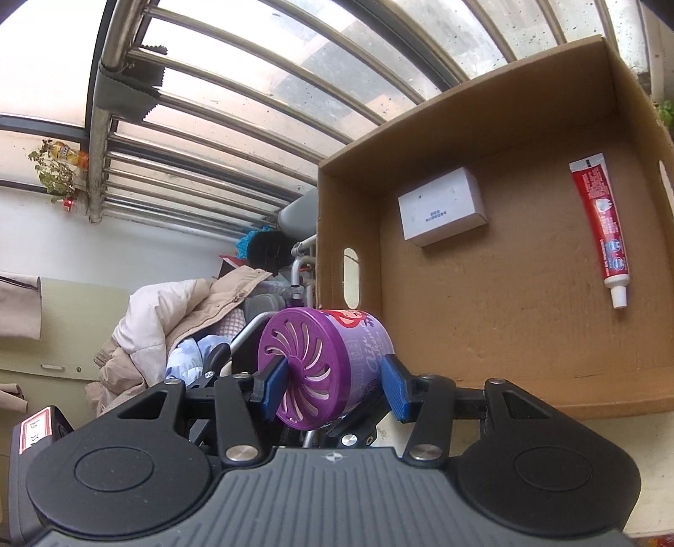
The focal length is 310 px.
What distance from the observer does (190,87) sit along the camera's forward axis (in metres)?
0.53

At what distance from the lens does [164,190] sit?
1.00 meters

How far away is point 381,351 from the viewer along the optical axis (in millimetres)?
128

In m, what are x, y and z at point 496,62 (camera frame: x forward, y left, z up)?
(0.407, -0.317, 0.412)

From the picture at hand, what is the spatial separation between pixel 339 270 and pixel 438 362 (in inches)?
6.16

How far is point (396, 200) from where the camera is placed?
1.298 ft

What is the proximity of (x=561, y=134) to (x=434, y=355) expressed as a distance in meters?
0.29

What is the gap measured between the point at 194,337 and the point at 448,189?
0.59 meters

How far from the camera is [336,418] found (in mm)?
111

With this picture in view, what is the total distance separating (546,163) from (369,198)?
239 millimetres

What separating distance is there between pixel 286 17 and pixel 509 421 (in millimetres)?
591

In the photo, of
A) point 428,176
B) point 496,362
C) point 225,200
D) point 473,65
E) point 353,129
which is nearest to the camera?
point 496,362

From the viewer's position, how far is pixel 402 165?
0.34m

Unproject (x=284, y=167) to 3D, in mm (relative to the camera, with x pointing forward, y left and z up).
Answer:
(859, 126, 335)

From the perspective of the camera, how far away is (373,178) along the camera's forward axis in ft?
1.22

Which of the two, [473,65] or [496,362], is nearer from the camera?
[496,362]

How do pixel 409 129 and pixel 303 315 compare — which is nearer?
pixel 303 315

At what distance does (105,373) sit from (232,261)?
0.94 metres

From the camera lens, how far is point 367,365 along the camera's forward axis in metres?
0.12

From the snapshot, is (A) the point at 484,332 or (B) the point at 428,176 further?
(B) the point at 428,176

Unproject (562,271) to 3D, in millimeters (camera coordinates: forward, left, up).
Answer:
(230, -221, 10)

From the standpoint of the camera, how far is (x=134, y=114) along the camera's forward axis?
520 mm

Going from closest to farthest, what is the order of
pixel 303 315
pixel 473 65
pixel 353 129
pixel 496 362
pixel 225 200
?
pixel 303 315
pixel 496 362
pixel 473 65
pixel 353 129
pixel 225 200
